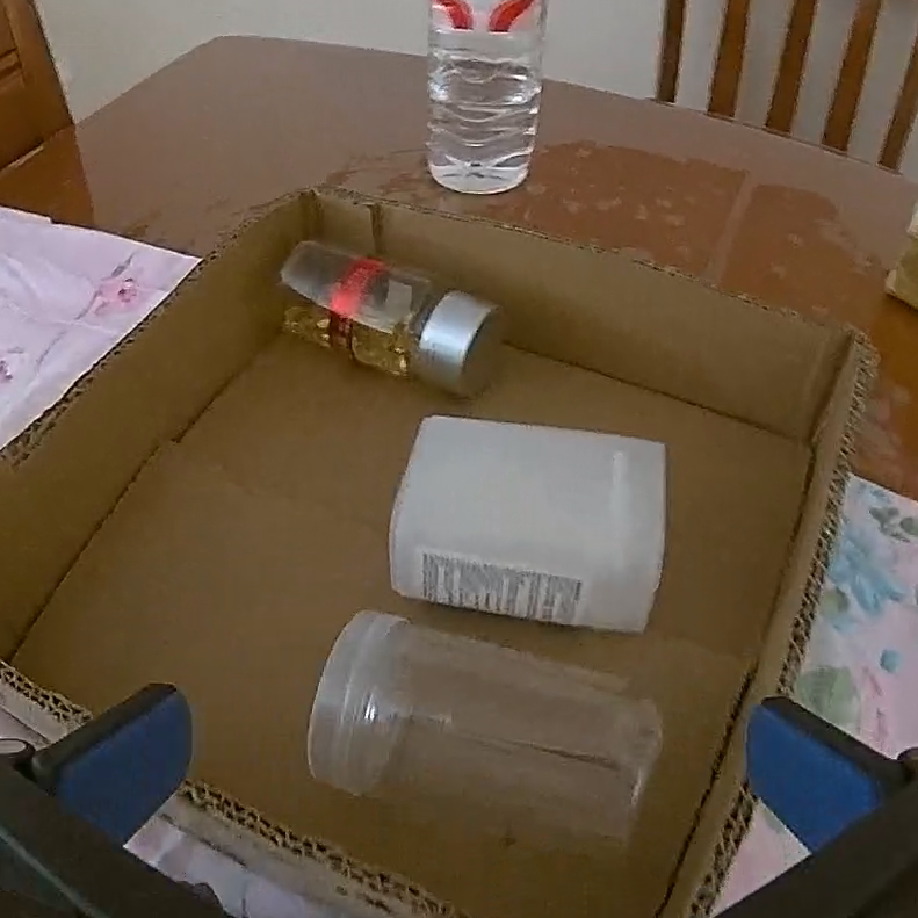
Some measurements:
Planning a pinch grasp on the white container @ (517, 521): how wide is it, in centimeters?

8.5 centimeters

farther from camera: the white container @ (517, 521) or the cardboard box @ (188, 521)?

the cardboard box

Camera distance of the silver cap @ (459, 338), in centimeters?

33.1 centimeters

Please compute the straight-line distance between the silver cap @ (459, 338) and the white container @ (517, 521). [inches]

3.8 inches

